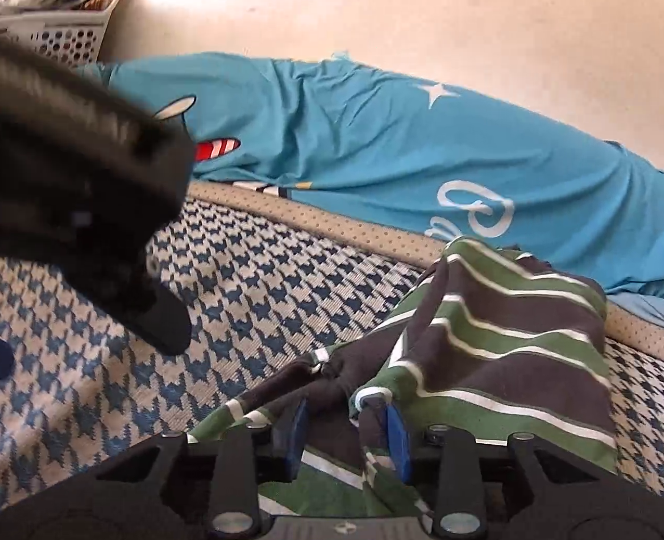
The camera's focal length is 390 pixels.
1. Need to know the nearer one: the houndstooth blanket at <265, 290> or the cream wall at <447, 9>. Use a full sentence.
Out of the houndstooth blanket at <265, 290> and the cream wall at <447, 9>, closest to the camera is the houndstooth blanket.
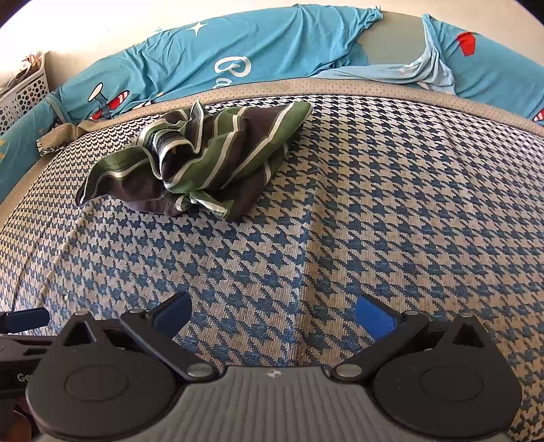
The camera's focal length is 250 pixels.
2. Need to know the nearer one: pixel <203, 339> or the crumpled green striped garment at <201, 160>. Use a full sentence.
Out of pixel <203, 339> and the crumpled green striped garment at <201, 160>, closest to the camera is pixel <203, 339>.
